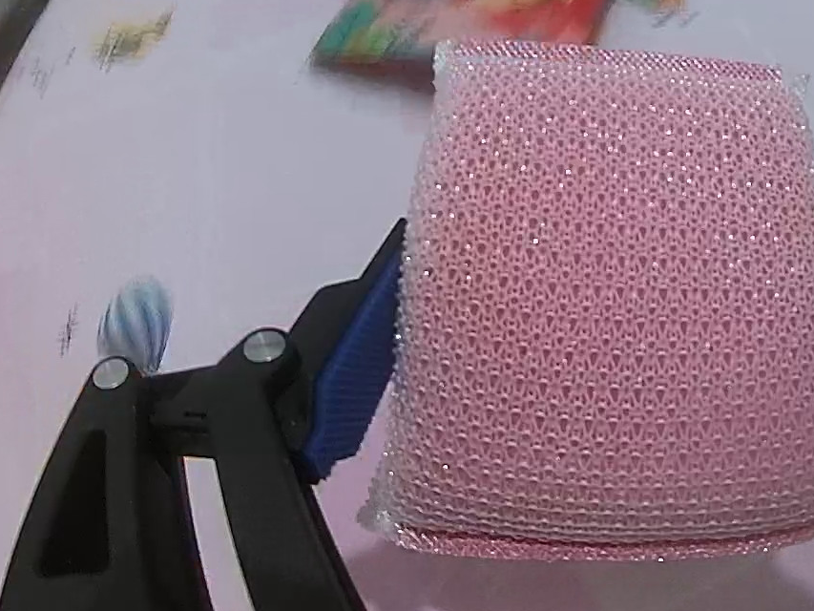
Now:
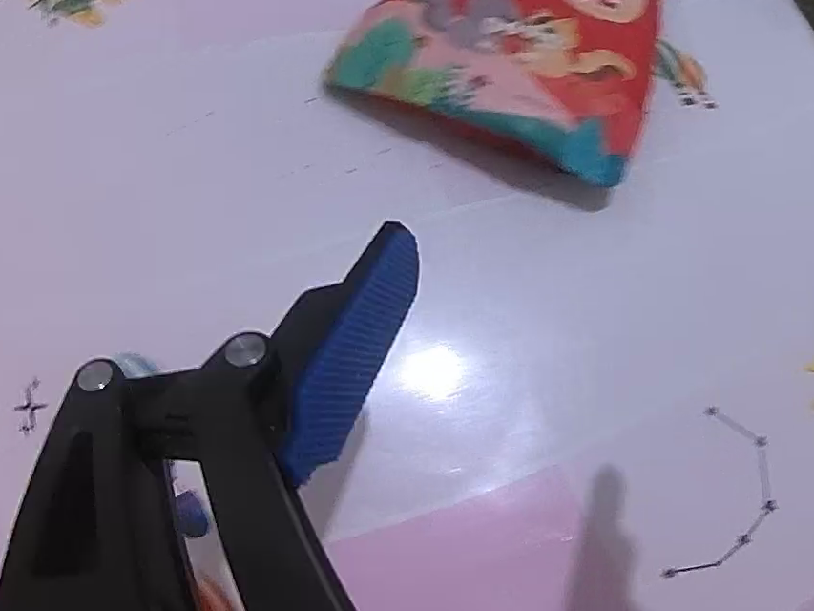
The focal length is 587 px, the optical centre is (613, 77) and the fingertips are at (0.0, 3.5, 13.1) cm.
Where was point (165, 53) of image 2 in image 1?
[195, 66]
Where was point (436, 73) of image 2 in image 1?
[388, 29]
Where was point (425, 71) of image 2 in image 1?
[379, 30]
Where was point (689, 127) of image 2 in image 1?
[656, 40]
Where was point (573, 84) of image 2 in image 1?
[516, 14]
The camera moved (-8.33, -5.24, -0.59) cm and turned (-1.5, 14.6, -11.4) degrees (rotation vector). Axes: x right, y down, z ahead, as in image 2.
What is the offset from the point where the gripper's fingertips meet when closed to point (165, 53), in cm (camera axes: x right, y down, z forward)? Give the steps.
Match in image 1: (195, 66)
Lens distortion: too large to triangulate
Depth by eye ≈ 19.5 cm
Right of the camera ≈ -19.0 cm
Down from the camera ≈ -1.0 cm
From the fingertips = (right, down, depth) − fingertips = (-19.0, -1.0, 19.5) − (0.0, 3.5, 13.1) = (-19.0, -4.5, 6.4) cm
Is that point where the fingertips would close? no
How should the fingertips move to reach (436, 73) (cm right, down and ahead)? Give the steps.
Match in image 1: (388, 29)
Lens distortion: small
Corrected for the turn = (388, 29) rotated by (1.5, -14.6, 11.4) degrees = (212, -61)
Disparity in x = 212 − 436 = -224 px
Pixels from centre = 212 − 613 = -401 px
Depth = (focal length × move right − pixels from centre × move ahead) ÷ disparity = (587 × (-8.33) − (-401) × (-0.59)) ÷ (-224) = (-4889.71 − 236.59) ÷ (-224) = -5126.3 ÷ (-224) = 22.9 cm
Right of the camera ≈ -7.1 cm
Down from the camera ≈ -0.2 cm
From the fingertips = (right, down, depth) − fingertips = (-7.1, -0.2, 22.9) − (0.0, 3.5, 13.1) = (-7.1, -3.7, 9.8) cm
Is that point where the fingertips would close? no
